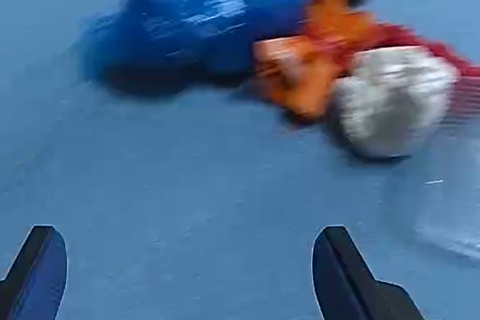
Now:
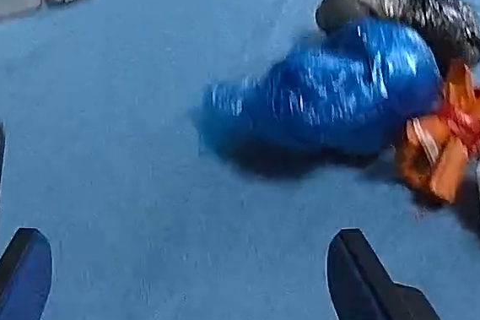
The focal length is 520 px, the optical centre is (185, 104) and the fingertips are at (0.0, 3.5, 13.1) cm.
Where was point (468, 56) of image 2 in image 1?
out of view
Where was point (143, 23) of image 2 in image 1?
out of view
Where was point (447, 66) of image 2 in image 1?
out of view
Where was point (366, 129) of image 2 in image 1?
[227, 48]
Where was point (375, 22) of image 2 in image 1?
out of view
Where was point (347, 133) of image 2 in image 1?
[208, 52]
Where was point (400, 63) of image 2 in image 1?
out of view
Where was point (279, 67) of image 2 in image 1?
out of view
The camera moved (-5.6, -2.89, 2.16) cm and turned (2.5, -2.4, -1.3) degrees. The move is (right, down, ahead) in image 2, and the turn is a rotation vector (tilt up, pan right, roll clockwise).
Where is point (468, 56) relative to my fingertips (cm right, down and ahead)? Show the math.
Same point in image 1: out of view, so can't triangulate
Depth by eye: about 30.2 cm
Right of the camera: about 18.4 cm
Down from the camera: about -3.1 cm
From the fingertips = (right, down, depth) - fingertips = (18.4, -3.1, 30.2) - (0.0, 3.5, 13.1) = (18.4, -6.6, 17.1) cm
Would closing now pinch that exact spot? no
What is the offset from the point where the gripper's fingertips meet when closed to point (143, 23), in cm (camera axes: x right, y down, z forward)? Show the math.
Same point in image 1: out of view, so can't triangulate
Depth by eye: about 37.2 cm
Right of the camera = (x - centre x) * depth / focal length = (143 - 185) * 37.2 / 520 = -3.0 cm
Down from the camera = (y - centre y) * depth / focal length = (23 - 104) * 37.2 / 520 = -5.8 cm
From the fingertips = (right, down, depth) - fingertips = (-3.0, -5.8, 37.2) - (0.0, 3.5, 13.1) = (-3.0, -9.3, 24.1) cm
Would closing now pinch that exact spot? no
